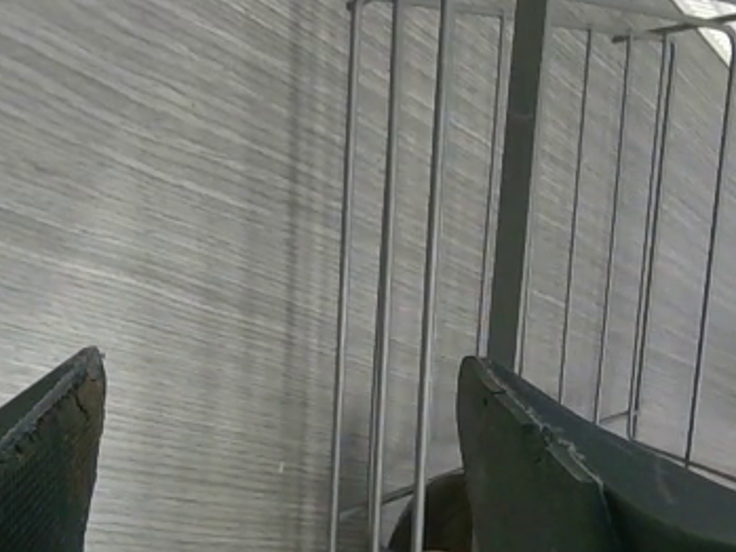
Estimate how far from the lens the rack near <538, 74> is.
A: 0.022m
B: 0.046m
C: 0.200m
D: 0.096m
C: 0.200m
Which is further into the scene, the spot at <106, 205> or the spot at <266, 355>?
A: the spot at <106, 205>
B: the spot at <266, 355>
B: the spot at <266, 355>
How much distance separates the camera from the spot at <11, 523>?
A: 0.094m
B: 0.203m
A: 0.094m
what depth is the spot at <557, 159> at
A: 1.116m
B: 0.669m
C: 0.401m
C: 0.401m
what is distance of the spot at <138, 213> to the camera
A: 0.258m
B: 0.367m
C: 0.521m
A: 0.258m
